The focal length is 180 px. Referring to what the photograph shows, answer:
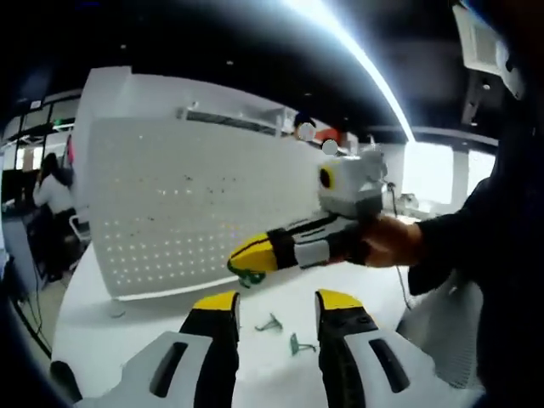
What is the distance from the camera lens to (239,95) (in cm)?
270.9

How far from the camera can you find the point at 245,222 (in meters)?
0.430

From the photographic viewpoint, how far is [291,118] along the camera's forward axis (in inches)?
120.21

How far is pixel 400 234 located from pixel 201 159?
0.357 meters

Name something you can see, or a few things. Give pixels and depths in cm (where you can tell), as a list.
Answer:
- shared pegboard (187, 212): 33.4 cm
- white table (102, 331)

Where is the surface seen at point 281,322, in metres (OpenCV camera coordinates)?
(0.013, 0.223, 0.300)

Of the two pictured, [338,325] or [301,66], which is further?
[301,66]

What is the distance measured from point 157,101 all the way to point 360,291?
3.045 meters

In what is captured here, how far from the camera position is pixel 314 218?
0.211 meters

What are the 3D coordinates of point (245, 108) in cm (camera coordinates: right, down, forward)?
(-52.9, -176.7, 284.6)

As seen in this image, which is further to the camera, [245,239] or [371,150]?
[245,239]

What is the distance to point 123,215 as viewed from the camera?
0.805 feet

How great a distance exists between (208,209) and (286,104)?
3.632m

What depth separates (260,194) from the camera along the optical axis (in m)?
0.445

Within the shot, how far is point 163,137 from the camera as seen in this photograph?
0.887 ft

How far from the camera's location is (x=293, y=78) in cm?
239.7

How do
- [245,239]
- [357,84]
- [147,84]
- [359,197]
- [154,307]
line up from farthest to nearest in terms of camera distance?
[357,84], [147,84], [245,239], [154,307], [359,197]

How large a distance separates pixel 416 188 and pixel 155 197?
553.0cm
